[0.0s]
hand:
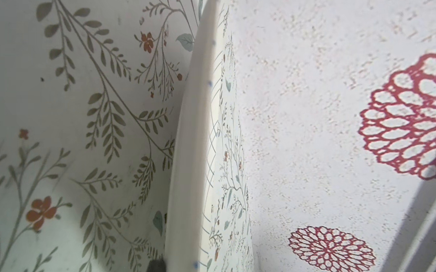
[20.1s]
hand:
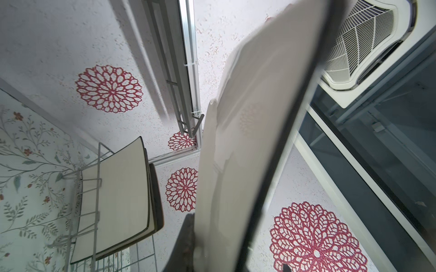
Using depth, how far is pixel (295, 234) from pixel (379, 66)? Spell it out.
sixty-six inches

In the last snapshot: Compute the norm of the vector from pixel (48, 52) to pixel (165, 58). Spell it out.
ten inches

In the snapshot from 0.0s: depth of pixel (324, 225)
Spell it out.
twenty-three inches

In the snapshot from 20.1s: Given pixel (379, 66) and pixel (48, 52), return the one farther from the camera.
pixel (379, 66)

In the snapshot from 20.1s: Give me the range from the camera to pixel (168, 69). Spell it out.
thirteen inches

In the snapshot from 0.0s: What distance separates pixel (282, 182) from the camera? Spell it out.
twenty-two inches

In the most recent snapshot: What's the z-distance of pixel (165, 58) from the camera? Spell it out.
thirteen inches

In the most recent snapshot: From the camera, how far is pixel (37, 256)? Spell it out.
twelve inches

